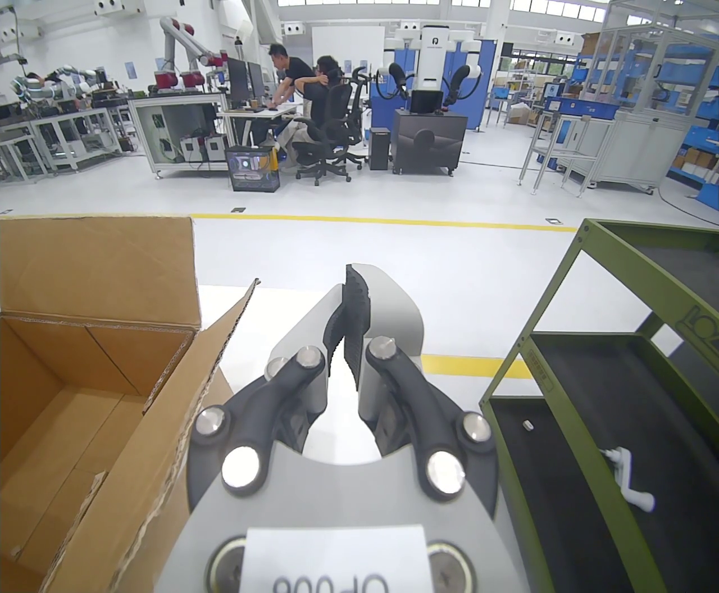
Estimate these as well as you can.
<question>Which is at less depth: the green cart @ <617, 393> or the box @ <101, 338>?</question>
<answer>The box.</answer>
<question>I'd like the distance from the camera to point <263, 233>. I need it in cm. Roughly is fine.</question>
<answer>214cm.</answer>
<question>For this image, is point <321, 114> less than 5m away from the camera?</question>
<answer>Yes.</answer>
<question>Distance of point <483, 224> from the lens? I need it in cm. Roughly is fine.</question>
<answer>227cm.</answer>
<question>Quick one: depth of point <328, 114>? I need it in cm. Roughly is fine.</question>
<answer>280cm.</answer>
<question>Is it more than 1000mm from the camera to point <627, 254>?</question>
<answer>No.</answer>
